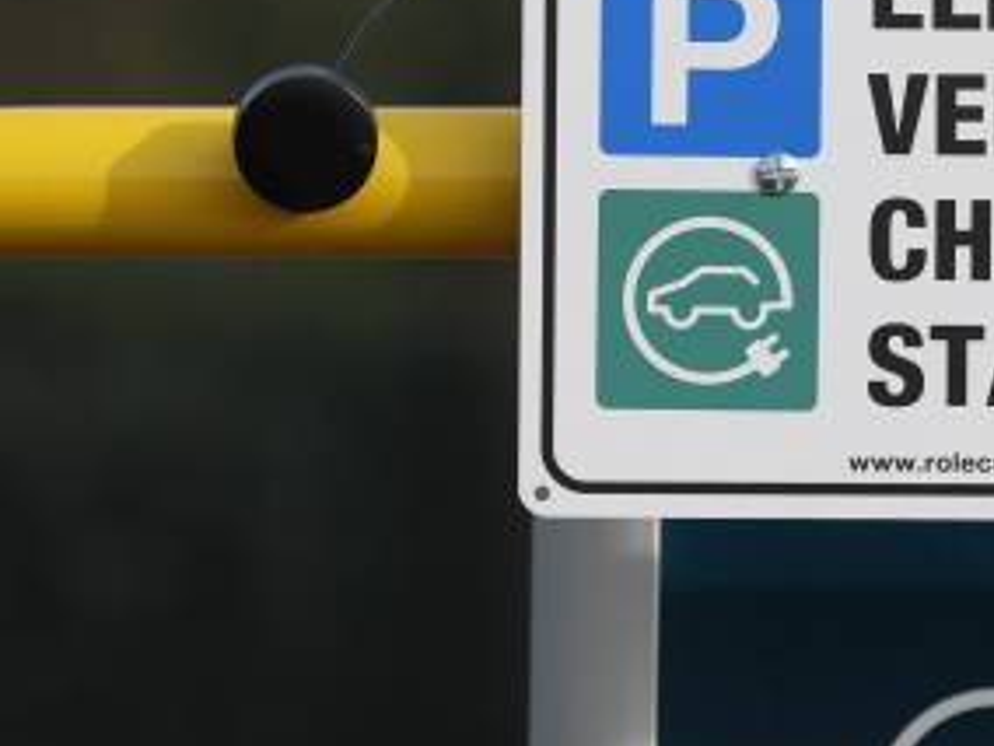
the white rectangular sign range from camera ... 1.7 m
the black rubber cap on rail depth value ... 1.6 m
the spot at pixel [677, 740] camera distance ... 1.7 m
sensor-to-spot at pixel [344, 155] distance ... 1.6 m
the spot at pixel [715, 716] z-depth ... 1.7 m
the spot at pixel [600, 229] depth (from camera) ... 1.6 m
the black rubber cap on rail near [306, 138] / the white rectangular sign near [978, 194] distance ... 0.2 m
